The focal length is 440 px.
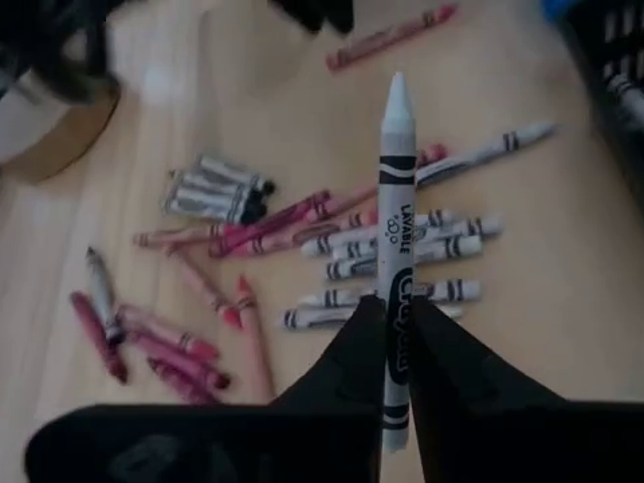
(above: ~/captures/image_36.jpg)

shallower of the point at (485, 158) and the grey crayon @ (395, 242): grey crayon @ (395, 242)
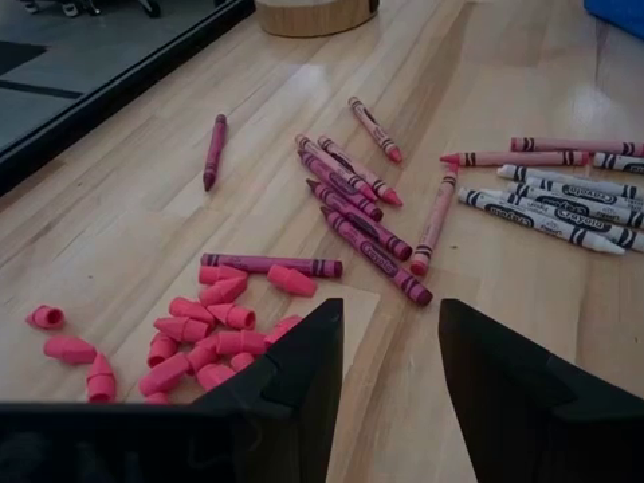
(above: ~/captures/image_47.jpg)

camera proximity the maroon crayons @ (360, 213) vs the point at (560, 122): maroon crayons @ (360, 213)
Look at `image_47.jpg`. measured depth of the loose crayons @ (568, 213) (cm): 23.0
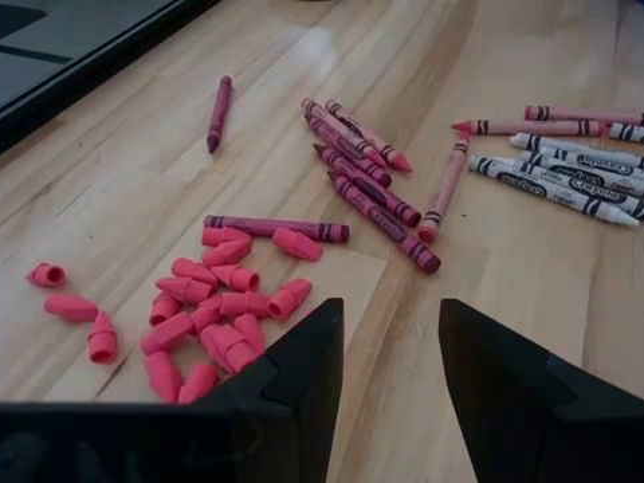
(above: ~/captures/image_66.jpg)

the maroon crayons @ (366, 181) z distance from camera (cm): 24.5
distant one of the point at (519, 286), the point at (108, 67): point at (108, 67)
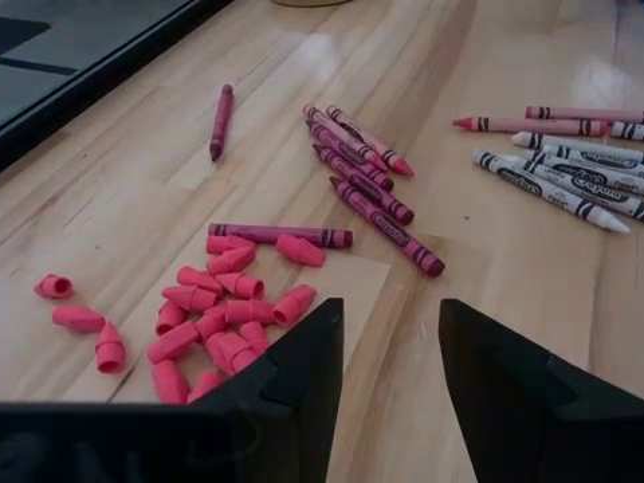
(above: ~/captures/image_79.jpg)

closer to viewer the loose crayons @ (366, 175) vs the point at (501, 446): point at (501, 446)
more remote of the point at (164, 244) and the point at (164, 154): point at (164, 154)
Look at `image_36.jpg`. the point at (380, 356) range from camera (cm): 7.3
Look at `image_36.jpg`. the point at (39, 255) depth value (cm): 36.5
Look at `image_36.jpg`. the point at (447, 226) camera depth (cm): 20.4
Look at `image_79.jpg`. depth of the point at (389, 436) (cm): 15.9
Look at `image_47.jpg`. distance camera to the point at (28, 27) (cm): 319.2
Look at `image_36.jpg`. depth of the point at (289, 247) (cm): 25.0
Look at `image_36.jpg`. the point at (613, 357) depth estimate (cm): 15.4
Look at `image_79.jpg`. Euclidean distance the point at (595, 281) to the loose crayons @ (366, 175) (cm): 13.0
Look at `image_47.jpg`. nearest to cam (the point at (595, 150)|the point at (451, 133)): point at (595, 150)
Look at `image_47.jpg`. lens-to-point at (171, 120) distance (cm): 37.9
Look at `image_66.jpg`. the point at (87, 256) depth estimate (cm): 24.4
